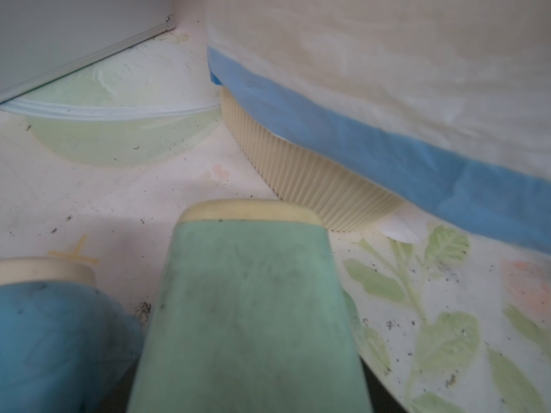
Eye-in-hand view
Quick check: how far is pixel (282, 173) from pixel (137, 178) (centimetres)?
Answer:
11.9 cm
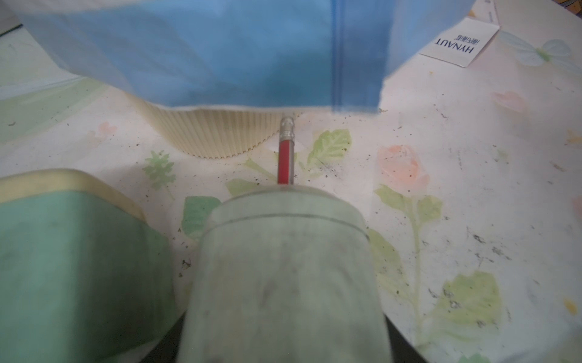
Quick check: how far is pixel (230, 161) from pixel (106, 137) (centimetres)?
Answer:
11.0 cm
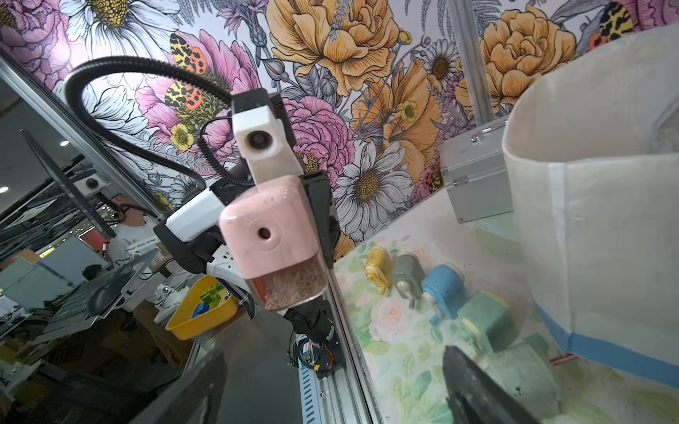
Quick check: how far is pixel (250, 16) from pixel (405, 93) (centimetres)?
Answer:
45.9 cm
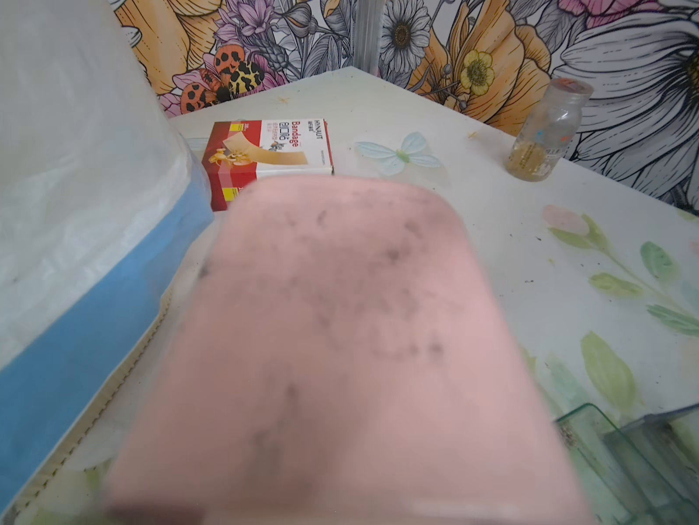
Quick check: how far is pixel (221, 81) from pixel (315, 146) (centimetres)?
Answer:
27.4 cm
